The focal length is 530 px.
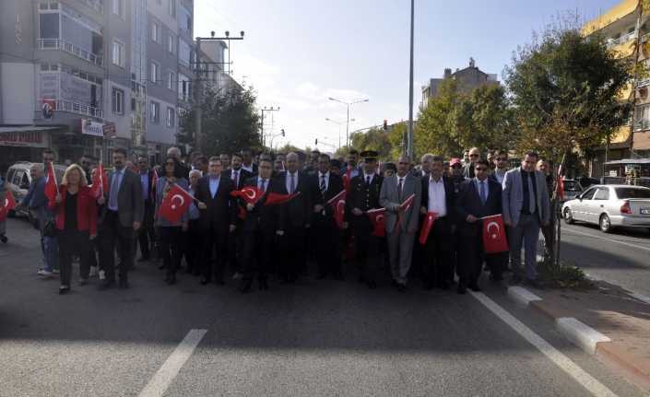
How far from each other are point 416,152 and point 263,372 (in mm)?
51727

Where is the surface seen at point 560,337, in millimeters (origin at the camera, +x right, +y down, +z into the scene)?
(2523, 1494, 5660)

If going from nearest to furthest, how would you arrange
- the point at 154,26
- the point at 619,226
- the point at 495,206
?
the point at 495,206, the point at 619,226, the point at 154,26

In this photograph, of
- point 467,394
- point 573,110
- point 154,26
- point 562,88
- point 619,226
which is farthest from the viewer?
point 154,26

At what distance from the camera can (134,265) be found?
30.6 feet

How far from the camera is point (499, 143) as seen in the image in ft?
86.9

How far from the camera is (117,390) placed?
4.15 meters

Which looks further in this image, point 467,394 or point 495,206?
point 495,206

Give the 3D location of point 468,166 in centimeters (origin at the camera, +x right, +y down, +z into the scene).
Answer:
(291, -65, 1069)

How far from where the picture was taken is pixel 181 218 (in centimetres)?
813

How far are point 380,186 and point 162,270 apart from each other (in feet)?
13.1

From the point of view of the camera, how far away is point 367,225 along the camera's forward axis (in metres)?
8.19

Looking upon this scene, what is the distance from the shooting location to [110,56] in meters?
32.4

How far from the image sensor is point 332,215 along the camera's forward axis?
29.1ft

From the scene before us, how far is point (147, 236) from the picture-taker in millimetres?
9953

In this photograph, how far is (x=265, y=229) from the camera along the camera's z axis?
7918 mm

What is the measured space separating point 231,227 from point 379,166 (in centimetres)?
310

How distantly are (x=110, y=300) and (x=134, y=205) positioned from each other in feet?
4.89

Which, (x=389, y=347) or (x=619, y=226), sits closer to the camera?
(x=389, y=347)

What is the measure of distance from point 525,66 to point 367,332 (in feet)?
81.5

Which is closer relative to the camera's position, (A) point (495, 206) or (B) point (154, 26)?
(A) point (495, 206)

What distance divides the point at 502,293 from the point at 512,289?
0.22 metres

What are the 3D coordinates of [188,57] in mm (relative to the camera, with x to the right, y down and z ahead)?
(-12514, -12937, 48375)
